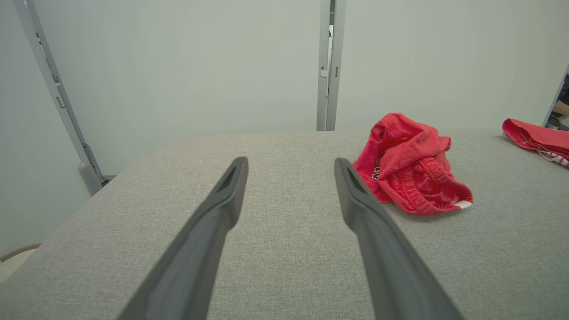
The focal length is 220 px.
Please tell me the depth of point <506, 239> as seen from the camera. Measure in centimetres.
25.0 centimetres, roughly.
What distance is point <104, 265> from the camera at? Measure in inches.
Point <104, 265> sits about 9.4 inches away.
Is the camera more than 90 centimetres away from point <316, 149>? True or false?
False
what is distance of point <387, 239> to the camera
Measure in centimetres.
About 6.6 centimetres.
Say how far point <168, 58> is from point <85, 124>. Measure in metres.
Just about 0.480 metres.
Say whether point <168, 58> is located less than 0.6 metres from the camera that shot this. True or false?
False
